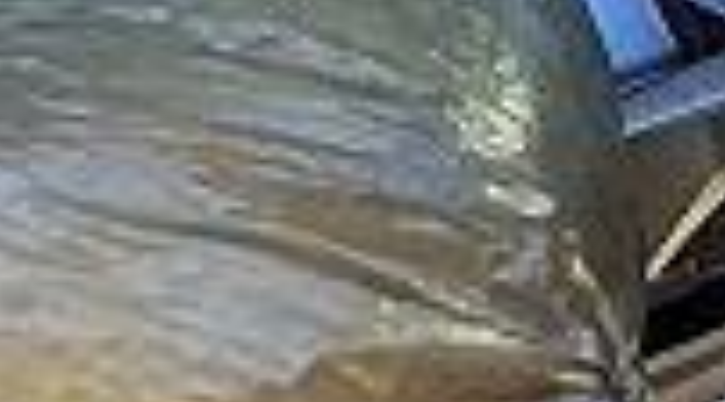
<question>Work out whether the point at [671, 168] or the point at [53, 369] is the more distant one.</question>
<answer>point at [671, 168]</answer>
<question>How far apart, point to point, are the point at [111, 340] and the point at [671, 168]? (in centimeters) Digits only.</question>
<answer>23.9</answer>
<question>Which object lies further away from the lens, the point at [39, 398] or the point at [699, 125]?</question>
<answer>point at [699, 125]</answer>
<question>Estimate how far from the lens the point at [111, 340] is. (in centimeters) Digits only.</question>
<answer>12.0</answer>
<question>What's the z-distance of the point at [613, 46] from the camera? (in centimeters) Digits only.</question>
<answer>48.8</answer>
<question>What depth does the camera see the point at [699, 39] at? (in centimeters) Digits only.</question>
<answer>47.1</answer>
